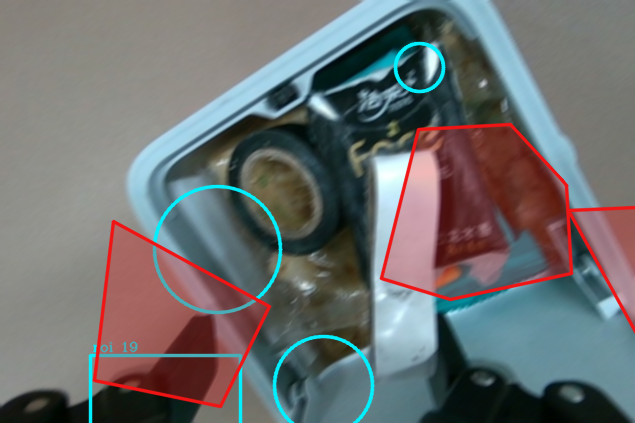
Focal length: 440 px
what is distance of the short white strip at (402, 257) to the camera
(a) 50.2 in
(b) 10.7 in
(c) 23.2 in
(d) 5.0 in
d
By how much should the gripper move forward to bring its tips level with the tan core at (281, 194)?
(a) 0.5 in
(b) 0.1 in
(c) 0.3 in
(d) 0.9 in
d
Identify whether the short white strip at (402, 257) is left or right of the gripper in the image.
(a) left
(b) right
b
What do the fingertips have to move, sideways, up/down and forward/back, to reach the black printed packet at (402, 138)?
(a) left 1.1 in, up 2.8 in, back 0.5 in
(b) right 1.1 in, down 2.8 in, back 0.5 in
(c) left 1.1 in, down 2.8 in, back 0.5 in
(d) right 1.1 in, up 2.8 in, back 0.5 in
d
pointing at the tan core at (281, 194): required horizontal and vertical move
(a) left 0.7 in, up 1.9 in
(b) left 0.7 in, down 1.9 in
a
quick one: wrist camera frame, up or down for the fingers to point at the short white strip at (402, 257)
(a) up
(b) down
a
